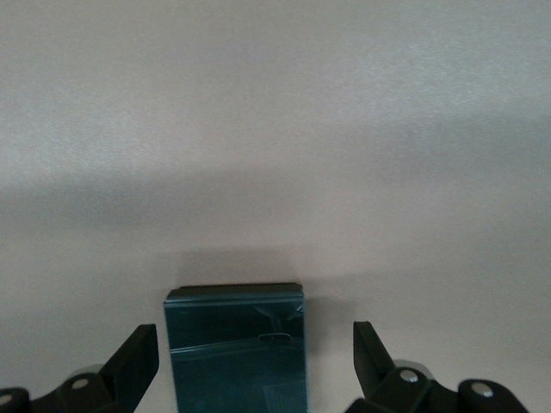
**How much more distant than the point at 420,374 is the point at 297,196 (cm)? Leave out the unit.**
6.3

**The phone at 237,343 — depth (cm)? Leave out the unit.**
15.7

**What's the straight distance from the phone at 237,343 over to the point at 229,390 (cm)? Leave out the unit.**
2.5

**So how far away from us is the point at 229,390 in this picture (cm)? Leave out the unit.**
16.1

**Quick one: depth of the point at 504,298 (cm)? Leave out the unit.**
17.4

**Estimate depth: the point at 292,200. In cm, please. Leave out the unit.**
16.7

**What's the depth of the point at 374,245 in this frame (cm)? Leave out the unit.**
17.0

